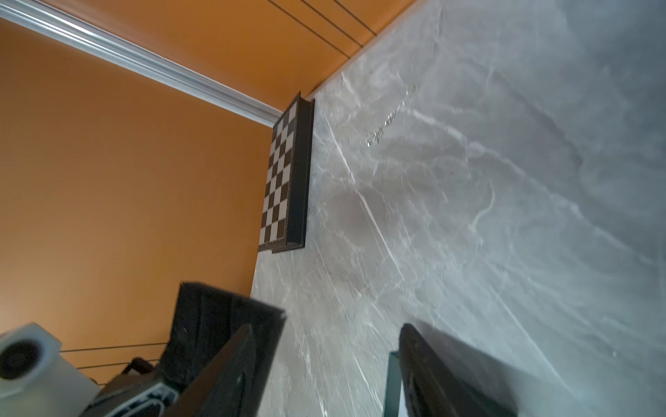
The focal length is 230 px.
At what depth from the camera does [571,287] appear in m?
0.144

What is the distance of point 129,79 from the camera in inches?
22.26

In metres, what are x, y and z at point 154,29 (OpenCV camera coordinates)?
(-0.358, -0.338, 0.486)

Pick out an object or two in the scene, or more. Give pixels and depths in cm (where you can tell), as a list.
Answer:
- chessboard (285, 176): 48.4 cm
- thin silver necklace (391, 115)

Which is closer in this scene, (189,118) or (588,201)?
(588,201)

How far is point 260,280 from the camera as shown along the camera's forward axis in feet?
1.951

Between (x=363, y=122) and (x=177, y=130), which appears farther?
(x=177, y=130)

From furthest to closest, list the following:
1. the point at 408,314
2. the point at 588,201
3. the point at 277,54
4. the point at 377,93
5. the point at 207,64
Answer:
the point at 207,64, the point at 277,54, the point at 377,93, the point at 408,314, the point at 588,201

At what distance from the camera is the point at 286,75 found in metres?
0.555

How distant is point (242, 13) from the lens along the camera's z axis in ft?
1.352

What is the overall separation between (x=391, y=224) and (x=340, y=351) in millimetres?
169

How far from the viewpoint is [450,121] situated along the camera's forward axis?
9.27 inches

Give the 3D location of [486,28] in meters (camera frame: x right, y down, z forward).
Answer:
(0.154, -0.155, 0.222)

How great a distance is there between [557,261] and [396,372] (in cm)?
14.4

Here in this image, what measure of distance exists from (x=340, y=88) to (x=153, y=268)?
0.591 metres

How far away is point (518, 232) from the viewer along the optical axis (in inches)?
6.74

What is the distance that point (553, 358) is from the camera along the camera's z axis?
0.144 metres

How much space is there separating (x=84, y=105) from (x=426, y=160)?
72.2 cm
